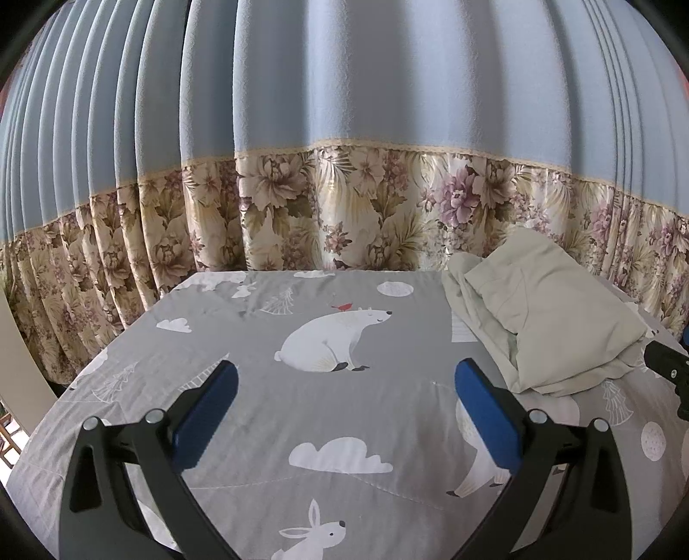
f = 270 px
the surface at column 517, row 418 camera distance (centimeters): 6.5
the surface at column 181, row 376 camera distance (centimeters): 25.1
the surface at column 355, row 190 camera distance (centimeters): 46.2
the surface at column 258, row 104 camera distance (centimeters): 40.9
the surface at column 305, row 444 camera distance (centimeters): 18.7
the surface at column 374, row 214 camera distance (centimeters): 51.9
